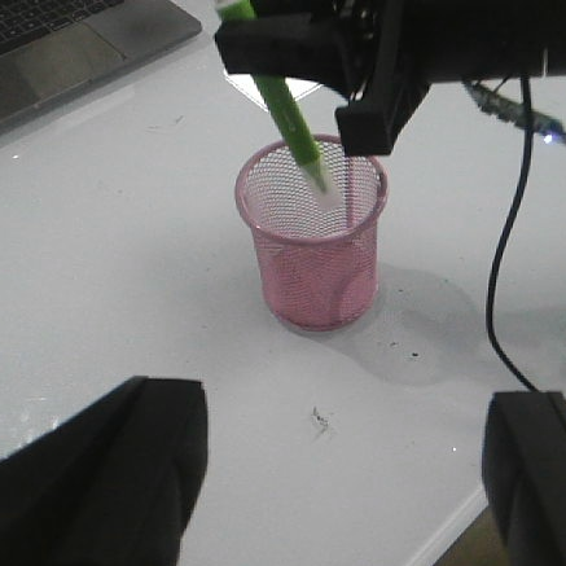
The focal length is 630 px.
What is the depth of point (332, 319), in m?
0.42
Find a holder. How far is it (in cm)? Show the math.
Location: (310, 246)
Opposite edges: (251, 233), (377, 233)
Apparent size = 377 − 251 = 126 px
Physical size ≈ 7.4 cm
Depth = focal length × physical size / apparent size = 630 × 7.4 / 126 = 37.0 cm
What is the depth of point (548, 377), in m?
0.41
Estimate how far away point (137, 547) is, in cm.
7.6
